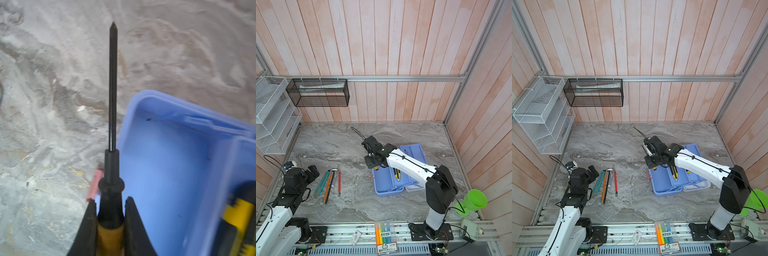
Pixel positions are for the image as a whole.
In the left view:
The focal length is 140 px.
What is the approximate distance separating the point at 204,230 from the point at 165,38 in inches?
9.68

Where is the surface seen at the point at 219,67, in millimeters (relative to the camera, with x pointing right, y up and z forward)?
(142, 91, 252)

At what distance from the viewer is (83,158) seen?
220 millimetres

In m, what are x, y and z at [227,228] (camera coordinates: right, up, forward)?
(0.090, -0.086, 0.148)

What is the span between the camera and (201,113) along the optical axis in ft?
0.549

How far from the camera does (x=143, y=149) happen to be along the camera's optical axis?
229mm

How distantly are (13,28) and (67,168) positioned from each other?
24.1 cm

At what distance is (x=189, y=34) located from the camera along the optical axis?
24.9 cm

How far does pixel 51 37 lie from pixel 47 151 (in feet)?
0.583

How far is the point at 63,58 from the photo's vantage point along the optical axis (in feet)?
0.730

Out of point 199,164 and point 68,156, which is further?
point 199,164

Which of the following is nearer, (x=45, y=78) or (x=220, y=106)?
(x=45, y=78)

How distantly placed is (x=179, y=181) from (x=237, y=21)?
0.846 ft

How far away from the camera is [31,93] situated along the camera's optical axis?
21.4 centimetres

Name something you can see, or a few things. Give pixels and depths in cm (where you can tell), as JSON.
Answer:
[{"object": "yellow-black knife", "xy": [244, 219], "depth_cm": 14.7}, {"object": "yellow-handled screwdriver", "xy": [112, 88]}]

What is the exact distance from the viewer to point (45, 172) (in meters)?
0.212

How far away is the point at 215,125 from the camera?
0.163 meters

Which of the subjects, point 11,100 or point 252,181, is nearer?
point 252,181
